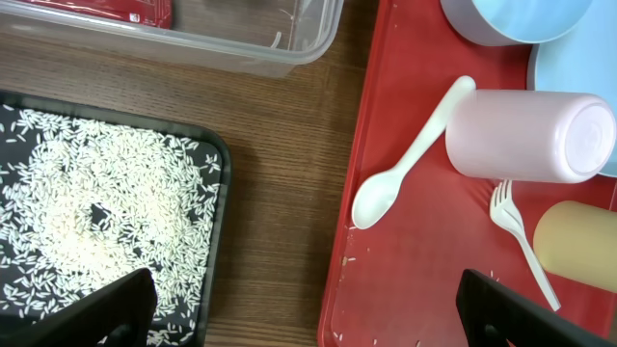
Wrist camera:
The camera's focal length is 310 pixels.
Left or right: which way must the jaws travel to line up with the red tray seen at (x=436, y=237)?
Right, judging by the image.
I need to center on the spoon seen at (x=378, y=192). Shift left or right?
Easy: right.
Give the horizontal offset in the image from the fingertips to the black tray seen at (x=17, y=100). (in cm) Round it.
Roughly 20 centimeters to the left.
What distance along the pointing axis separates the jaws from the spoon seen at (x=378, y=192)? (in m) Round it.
Around 0.16 meters forward.
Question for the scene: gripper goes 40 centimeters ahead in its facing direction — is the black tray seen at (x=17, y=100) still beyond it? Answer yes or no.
No
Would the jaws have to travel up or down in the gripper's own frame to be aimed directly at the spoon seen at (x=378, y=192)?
In the tool frame, the vertical direction toward the spoon seen at (x=378, y=192) is down.
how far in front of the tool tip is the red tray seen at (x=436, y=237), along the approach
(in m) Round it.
Looks like 0.16 meters.
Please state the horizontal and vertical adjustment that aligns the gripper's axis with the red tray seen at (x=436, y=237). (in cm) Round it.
The gripper should go 12 centimeters to the right and 10 centimeters down.
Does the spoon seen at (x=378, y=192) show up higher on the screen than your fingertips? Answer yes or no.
Yes.
